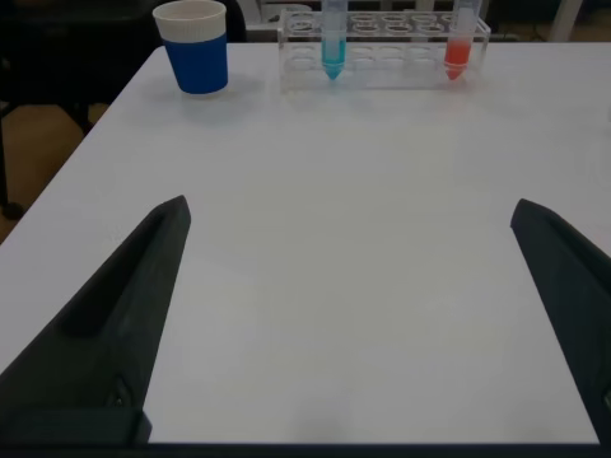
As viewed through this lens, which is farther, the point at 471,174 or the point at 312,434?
the point at 471,174

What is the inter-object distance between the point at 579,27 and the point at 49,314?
355.8 cm

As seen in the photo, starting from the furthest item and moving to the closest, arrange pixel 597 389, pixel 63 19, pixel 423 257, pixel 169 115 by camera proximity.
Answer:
pixel 63 19
pixel 169 115
pixel 423 257
pixel 597 389

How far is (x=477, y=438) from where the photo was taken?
0.209m

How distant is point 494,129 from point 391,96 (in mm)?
125

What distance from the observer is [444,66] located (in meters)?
0.490

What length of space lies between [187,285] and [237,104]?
262 mm

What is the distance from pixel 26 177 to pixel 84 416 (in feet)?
6.161

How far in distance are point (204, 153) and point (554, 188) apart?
0.325 metres

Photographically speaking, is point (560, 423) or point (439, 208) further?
point (439, 208)

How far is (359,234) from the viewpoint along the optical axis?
0.319m

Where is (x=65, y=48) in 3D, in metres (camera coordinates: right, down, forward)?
(-0.551, -0.414, 0.953)

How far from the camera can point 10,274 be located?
29.9 centimetres

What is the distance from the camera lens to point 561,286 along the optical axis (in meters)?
0.112

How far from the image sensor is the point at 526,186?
1.172 feet

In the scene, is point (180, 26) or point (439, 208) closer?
point (439, 208)

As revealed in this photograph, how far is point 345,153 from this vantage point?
40.0 cm

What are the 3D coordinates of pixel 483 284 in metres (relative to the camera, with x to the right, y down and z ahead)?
(0.123, 0.038, 0.280)

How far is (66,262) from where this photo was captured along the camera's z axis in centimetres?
30.6

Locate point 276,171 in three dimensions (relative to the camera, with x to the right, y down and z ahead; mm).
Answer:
(-26, -53, 381)

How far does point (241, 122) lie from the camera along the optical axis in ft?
1.466

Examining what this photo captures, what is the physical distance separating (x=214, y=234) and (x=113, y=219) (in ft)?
0.285

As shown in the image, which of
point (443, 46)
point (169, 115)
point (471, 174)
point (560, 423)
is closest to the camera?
point (560, 423)
